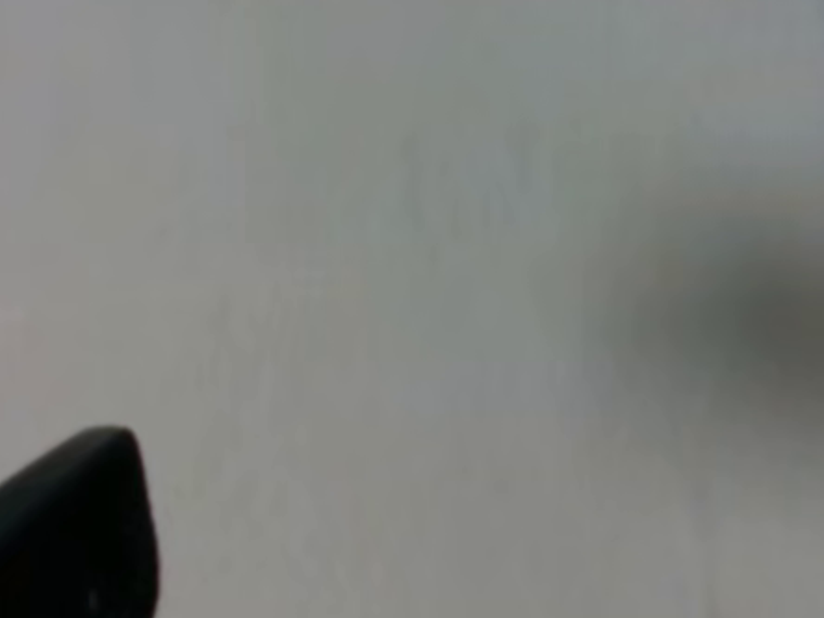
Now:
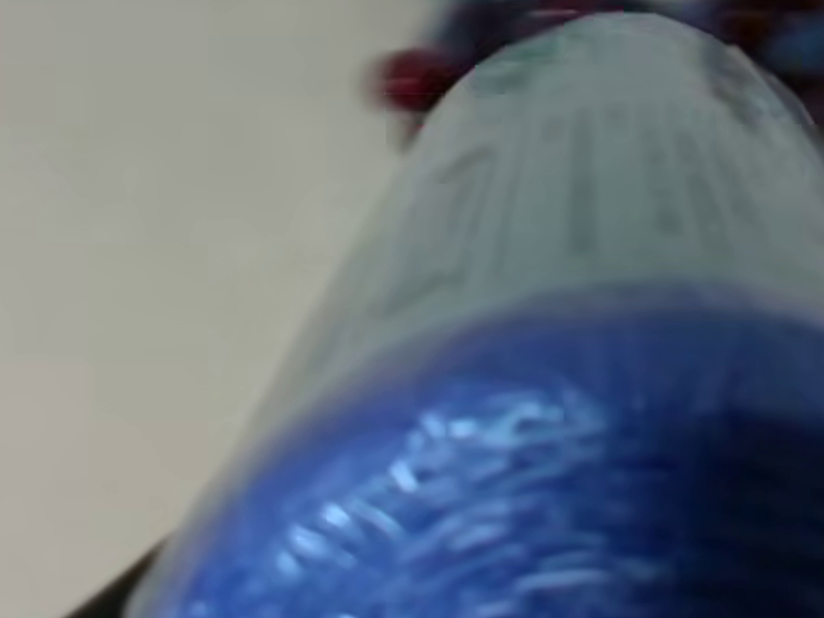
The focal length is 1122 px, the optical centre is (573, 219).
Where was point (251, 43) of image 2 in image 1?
out of view
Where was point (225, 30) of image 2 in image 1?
out of view
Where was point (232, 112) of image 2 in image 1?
out of view
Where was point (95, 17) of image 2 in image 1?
out of view
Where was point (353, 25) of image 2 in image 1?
out of view
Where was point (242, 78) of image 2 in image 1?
out of view
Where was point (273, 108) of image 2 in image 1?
out of view
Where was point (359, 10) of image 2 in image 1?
out of view
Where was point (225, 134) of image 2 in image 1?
out of view
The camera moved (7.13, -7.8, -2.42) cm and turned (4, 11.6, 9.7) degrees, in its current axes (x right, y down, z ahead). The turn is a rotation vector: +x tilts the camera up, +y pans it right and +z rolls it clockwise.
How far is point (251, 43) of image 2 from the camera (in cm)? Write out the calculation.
Match in image 1: out of view, so can't triangulate
Depth by eye: about 31.6 cm
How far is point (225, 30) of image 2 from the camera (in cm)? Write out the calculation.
Match in image 1: out of view, so can't triangulate
Depth by eye: about 31.4 cm
